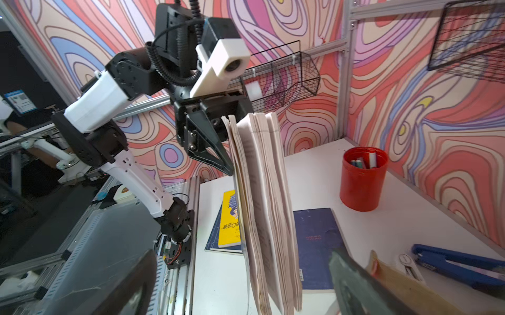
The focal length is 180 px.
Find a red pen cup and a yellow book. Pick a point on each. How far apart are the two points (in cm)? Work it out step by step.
Red pen cup: pixel (362, 182), depth ≈ 48.8 cm
Yellow book: pixel (228, 240), depth ≈ 53.4 cm
Gap in the image plane ≈ 40.9 cm
Depth gap = 53.4 - 48.8 = 4.6 cm
Total distance = √(gap in the image plane² + depth gap²) = √(40.9² + 4.6²) = 41.2 cm
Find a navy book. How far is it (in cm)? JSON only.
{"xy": [318, 233], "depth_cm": 51.0}
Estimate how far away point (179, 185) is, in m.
0.85
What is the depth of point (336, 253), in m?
0.09
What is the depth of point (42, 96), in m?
0.65
